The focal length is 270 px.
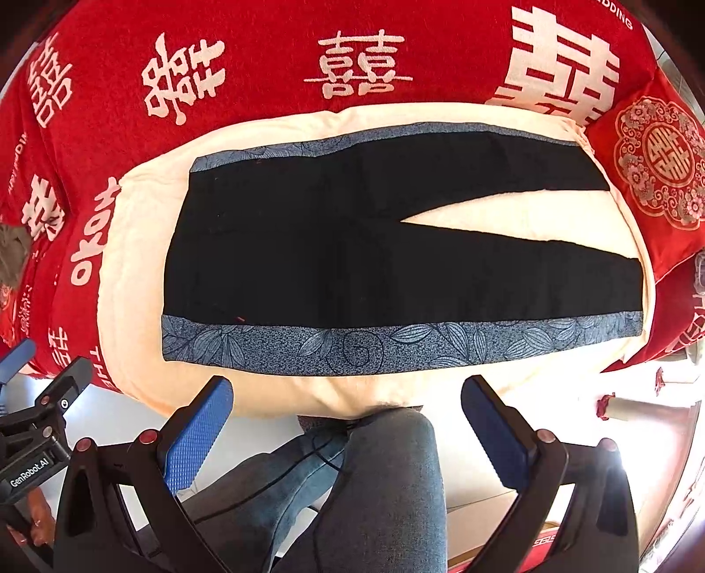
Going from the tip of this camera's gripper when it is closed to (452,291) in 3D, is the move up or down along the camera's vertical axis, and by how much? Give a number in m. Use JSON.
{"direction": "up", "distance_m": 0.047}

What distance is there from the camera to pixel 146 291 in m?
0.33

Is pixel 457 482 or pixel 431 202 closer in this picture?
pixel 431 202

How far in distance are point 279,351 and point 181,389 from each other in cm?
17.5

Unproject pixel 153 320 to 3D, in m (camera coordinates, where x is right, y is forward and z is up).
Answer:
(-0.280, 0.325, -0.028)

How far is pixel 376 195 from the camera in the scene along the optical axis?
1.086 feet

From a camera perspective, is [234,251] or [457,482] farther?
[457,482]

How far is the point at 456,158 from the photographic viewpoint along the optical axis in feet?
1.09

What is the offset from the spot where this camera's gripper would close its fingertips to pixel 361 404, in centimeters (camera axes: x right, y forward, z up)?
(1.9, 20.4, -9.8)

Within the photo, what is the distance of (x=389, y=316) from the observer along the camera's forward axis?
28.8 cm

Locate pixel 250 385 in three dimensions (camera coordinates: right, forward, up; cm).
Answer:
(-12.0, 31.8, -10.6)

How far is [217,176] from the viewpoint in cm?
35.9

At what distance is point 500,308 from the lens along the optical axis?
0.28 meters

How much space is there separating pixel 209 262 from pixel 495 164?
42.9 cm

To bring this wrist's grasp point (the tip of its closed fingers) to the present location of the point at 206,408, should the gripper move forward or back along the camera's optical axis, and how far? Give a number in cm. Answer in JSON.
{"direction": "back", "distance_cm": 4.1}

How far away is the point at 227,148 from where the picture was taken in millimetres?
397

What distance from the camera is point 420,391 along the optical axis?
12.57 inches

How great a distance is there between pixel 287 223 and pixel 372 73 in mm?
293

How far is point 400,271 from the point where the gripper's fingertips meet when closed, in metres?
0.18

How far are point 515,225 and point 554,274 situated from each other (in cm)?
8.3

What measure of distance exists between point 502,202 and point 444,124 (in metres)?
0.17

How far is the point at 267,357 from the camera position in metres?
0.31

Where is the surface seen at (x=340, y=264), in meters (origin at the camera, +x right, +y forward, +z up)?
(-0.006, 0.307, 0.042)

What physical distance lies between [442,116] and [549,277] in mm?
314
